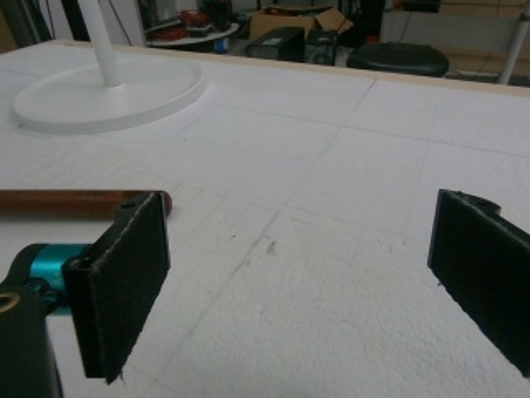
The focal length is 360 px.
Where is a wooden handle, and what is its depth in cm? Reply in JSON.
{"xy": [60, 203], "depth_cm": 22.2}
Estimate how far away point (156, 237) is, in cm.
9.3
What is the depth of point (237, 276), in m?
0.189
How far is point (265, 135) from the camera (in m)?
0.315
